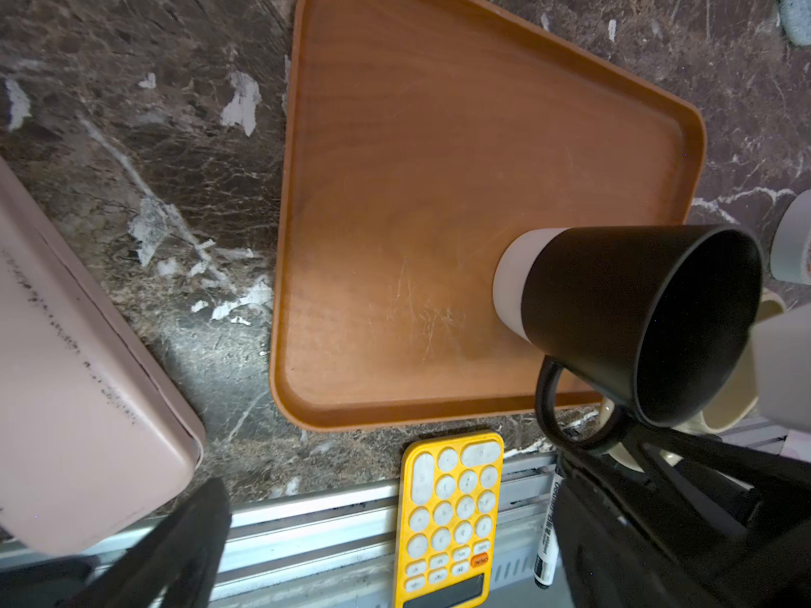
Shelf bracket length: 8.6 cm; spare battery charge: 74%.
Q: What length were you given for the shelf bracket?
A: The shelf bracket is 8.6 cm long.
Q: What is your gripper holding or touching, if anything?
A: A black mug's handle
Q: If I wanted my jaws lined up with the black cup located at <625, 295>, how far would I slide sideways?
A: 10.2 centimetres right
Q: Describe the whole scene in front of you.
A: A brown tray lies on a dark, marbled surface with pale veins, and a black mug with a white base is tipped over its right side beside your gripper. A pink case is on the left, and more pale cups are partly visible on the right. Along the bottom are a yellow calculator with light round keys, a marker and some metal rails.
Q: How far does the hand have to reach forward to get level with the black cup located at <625, 295>?
A: 6.7 centimetres
Q: Which side of the fingers is the pink case located at <19, 315> on, and how far over?
A: 12.8 centimetres left
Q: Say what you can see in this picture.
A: A black mug with a white base is over a brown tray on a dark marbled surface, with a pink case, a yellow calculator and other items around it.
